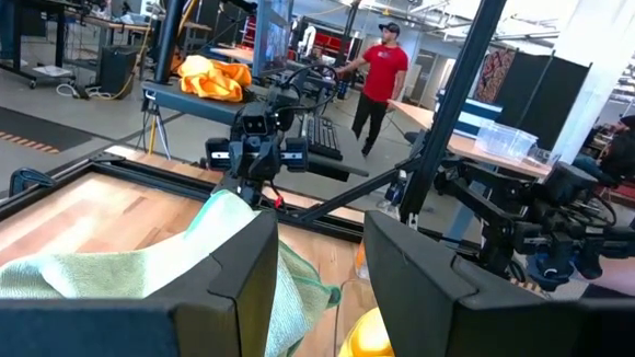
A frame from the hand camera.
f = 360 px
1. how much distance between gripper fingers and the green towel @ <79, 275>
(Unit: millimetres) Reply in plain English.
I'd put it at 321 mm.
